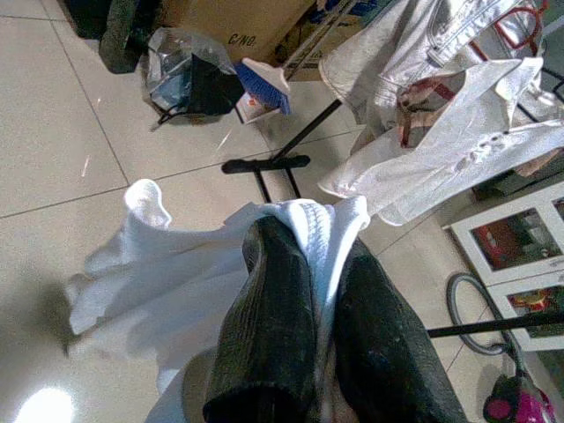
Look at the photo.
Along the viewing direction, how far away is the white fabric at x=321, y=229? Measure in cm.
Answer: 7.6 centimeters
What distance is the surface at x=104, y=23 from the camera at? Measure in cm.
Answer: 106.0 centimeters
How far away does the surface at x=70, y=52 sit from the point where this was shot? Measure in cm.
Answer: 102.2 centimeters
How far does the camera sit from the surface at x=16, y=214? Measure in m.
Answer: 0.802 meters
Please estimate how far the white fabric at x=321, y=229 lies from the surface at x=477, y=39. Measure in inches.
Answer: 32.8 inches
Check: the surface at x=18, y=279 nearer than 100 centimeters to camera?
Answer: yes
